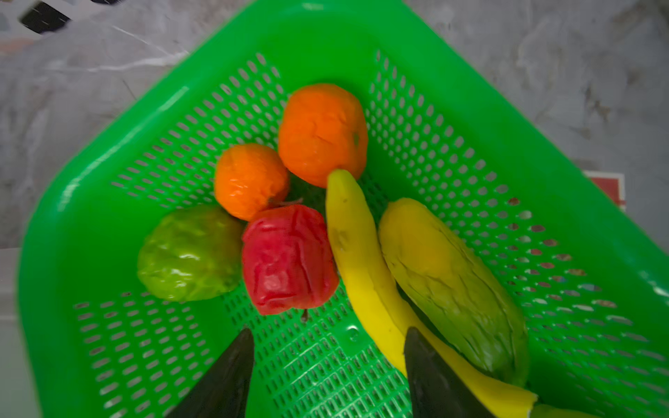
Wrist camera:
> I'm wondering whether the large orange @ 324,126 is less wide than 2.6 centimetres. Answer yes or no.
no
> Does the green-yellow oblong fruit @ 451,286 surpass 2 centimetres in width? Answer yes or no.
yes
